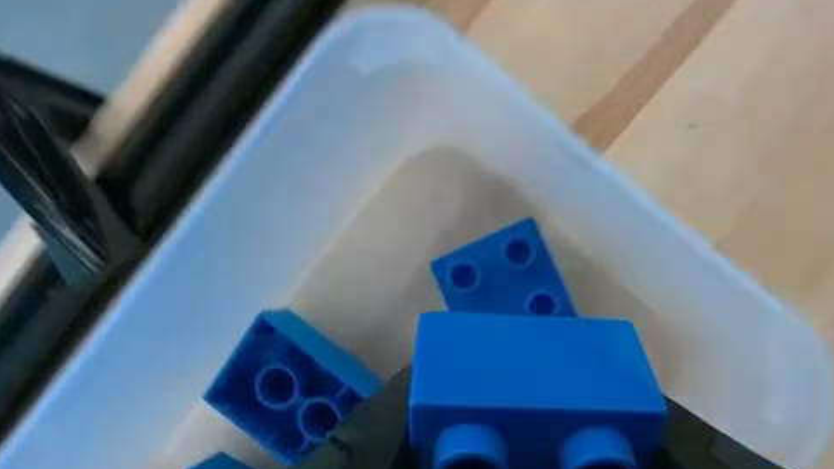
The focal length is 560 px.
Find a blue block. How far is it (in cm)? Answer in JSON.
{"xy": [535, 393], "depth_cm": 7.3}
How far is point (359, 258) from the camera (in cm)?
18.3
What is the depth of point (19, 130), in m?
0.161
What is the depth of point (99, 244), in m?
0.164
